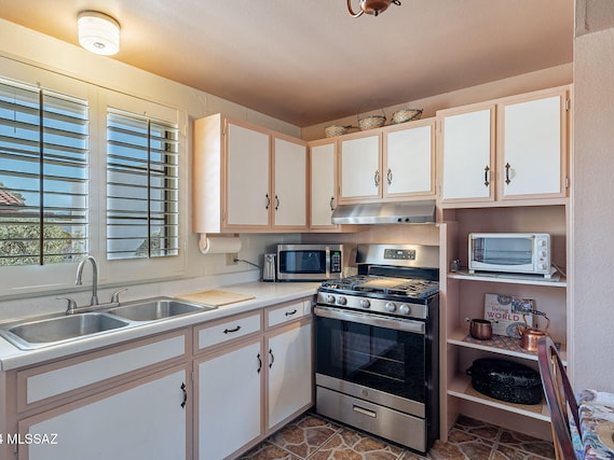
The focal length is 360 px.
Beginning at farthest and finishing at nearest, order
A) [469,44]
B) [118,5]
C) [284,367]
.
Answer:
[284,367]
[469,44]
[118,5]

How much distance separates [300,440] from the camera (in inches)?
89.4

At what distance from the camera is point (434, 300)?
2.24 metres

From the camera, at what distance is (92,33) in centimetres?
167

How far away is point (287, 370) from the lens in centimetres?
237

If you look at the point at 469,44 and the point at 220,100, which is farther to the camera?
the point at 220,100

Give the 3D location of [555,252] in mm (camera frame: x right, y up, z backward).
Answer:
(1555, -143, -2240)

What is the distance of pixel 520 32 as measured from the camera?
1.86 meters

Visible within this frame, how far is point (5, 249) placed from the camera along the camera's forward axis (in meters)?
1.73

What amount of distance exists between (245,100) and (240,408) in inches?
85.5

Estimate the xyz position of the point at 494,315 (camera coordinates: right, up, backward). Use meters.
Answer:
(1.28, -0.58, -2.44)

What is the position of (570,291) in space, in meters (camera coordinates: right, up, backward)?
(1.42, -0.33, -1.93)

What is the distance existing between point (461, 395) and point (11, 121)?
2.92 metres

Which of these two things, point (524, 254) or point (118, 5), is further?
point (524, 254)

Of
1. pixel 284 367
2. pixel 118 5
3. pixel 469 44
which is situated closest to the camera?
pixel 118 5

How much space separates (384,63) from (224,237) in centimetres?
158

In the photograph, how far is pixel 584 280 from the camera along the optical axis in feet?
4.57

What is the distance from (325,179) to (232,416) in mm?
1832

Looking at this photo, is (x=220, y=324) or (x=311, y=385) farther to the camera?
(x=311, y=385)

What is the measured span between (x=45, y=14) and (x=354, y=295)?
223 centimetres

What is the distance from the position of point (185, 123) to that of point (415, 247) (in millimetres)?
1910

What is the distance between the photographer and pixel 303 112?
3.10m

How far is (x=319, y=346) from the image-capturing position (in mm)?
2542
